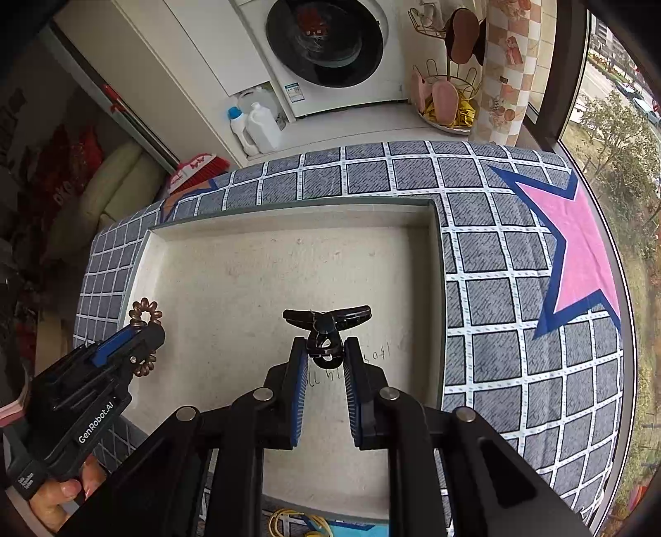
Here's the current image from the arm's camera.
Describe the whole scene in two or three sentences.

A pair of black gripper jaws holds a glossy black clip above a shallow, off-white rectangular tray on a dark grey checked cloth. On the left, a hand is near a second black gripper, which has a brown coiled ring at its tip. A washing machine, bottles and a rack of slippers are in the background, and a window on the right looks out on trees.

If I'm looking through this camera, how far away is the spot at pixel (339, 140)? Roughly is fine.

about 1013 millimeters

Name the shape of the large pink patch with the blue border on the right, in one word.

Star

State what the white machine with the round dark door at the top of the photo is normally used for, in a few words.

Washing clothes

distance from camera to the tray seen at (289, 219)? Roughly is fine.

about 202 millimeters

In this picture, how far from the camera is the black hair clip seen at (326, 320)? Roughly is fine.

about 124 millimeters

